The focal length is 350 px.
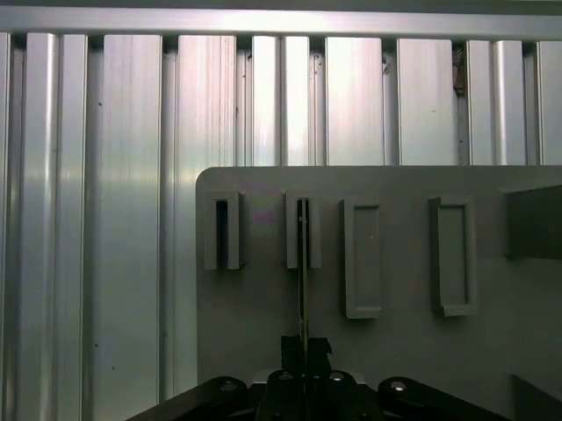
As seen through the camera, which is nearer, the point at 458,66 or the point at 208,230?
the point at 208,230

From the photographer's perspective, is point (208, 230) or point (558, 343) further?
point (558, 343)

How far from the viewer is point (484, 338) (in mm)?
177

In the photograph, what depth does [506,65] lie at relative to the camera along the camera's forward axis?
19.2cm

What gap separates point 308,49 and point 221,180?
87 millimetres

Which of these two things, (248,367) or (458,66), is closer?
(248,367)

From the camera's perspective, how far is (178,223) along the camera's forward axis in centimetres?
18.3

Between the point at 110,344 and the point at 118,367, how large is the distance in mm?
13

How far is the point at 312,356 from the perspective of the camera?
0.135 m

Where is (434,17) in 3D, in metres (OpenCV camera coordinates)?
(0.086, -0.110, 0.191)

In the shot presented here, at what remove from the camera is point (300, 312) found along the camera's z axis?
0.160 m

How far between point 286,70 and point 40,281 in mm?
171

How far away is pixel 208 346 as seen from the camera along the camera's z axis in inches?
6.80

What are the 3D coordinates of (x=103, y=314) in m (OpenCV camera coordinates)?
(-0.092, 0.051, 0.180)

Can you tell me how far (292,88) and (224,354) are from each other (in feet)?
0.471

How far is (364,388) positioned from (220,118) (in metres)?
0.144

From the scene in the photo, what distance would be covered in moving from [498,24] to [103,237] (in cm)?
24.5

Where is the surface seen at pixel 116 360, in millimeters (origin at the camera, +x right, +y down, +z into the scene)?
(-85, 75, 179)

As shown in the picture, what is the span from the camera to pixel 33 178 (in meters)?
0.181

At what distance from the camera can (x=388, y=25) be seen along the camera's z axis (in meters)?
0.190

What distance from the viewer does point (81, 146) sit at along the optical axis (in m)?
0.183
